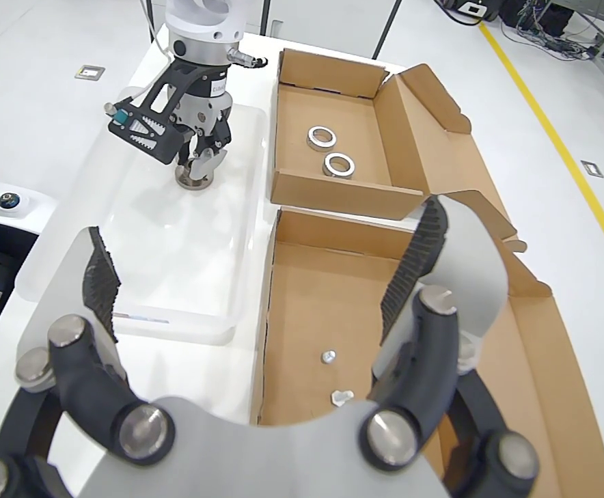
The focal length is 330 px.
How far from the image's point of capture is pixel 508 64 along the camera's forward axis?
2615 mm

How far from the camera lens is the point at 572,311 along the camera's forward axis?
1.478m

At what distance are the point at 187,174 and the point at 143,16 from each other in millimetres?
2161

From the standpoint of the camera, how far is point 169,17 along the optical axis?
28.2 centimetres

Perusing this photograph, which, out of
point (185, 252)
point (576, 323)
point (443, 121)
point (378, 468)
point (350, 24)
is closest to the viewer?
point (378, 468)

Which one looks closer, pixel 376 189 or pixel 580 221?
pixel 376 189

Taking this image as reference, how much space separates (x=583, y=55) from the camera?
3190mm

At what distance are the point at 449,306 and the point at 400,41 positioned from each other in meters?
2.859

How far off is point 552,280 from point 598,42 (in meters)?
3.794

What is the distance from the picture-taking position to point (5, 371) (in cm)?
30.1

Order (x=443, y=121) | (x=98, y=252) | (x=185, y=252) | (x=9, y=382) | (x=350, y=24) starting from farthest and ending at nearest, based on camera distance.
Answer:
(x=350, y=24)
(x=443, y=121)
(x=185, y=252)
(x=9, y=382)
(x=98, y=252)

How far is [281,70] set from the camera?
0.596 metres

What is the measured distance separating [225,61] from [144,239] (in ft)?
0.775

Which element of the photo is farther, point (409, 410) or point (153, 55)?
point (153, 55)

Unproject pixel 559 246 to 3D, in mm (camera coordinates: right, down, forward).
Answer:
(1247, -9, 1657)

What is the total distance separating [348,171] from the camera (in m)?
0.521

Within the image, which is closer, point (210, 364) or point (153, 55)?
point (210, 364)

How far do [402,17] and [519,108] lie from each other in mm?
1237

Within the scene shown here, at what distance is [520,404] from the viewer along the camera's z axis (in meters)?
0.460

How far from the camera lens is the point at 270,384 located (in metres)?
0.357

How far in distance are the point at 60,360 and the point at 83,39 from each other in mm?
2328

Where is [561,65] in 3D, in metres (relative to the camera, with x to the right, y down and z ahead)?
(2.406, -1.667, 2.905)

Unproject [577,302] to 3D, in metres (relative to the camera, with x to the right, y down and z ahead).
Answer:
(1.206, 0.238, 1.510)
